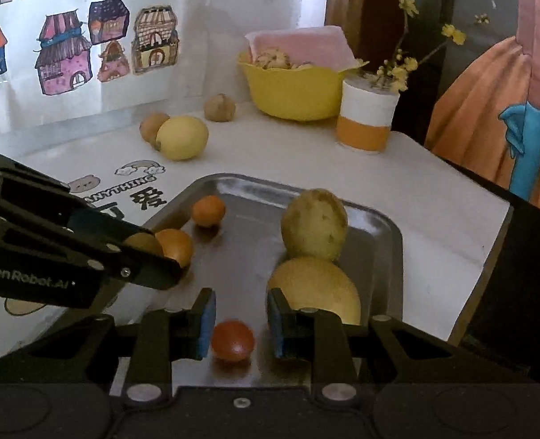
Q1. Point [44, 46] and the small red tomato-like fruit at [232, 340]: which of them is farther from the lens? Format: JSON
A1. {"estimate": "point [44, 46]"}

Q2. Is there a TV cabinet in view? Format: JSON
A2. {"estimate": false}

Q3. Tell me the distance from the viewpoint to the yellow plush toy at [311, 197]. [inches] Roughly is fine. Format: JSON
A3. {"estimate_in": null}

